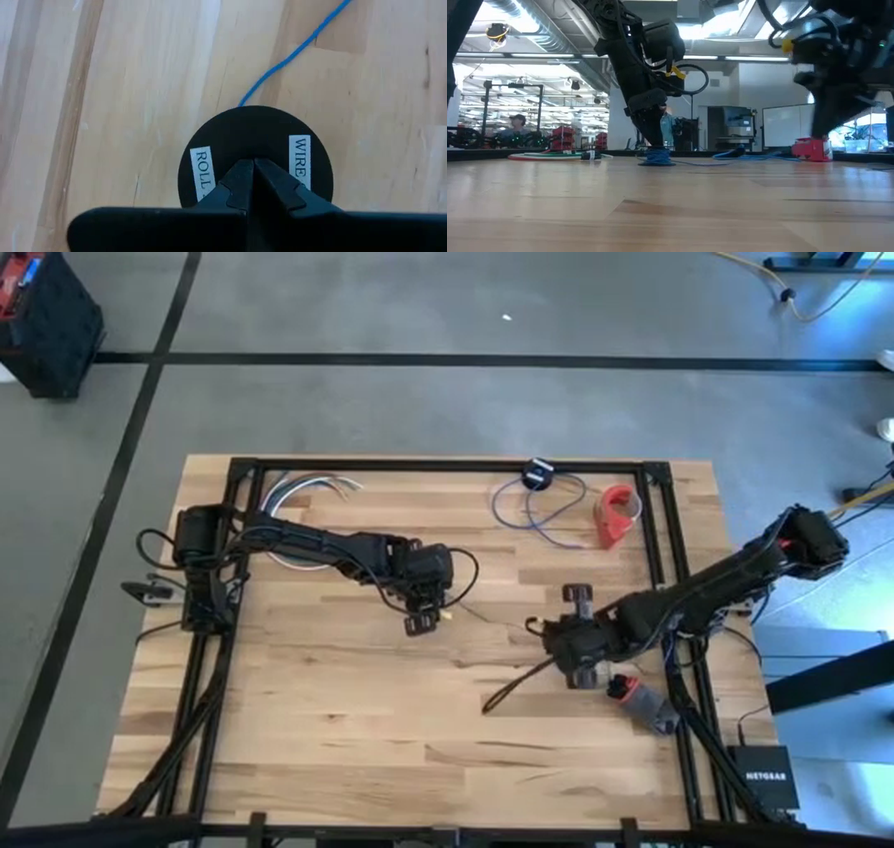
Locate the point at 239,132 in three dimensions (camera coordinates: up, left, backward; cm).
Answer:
(-0.2, -0.7, -10.9)

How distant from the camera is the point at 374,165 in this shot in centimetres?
12.5

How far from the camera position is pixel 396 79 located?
12.8cm

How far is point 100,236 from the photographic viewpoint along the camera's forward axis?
1.43 inches

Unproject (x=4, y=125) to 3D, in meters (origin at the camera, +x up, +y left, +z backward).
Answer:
(0.002, 0.140, -0.142)

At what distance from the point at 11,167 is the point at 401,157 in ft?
0.762

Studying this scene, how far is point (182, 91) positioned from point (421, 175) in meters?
0.143

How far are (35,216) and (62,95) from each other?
7.6cm

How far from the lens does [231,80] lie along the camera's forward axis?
0.134m

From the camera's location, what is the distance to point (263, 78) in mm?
133

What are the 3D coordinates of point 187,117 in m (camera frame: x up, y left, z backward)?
(0.007, 0.022, -0.135)

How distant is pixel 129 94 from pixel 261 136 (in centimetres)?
8.5

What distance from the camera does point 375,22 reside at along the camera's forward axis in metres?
0.131

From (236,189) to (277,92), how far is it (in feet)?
0.257

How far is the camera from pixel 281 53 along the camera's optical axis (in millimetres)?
133

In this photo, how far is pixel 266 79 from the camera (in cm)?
13.3

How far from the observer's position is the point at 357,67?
130 millimetres

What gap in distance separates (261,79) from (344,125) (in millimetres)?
54
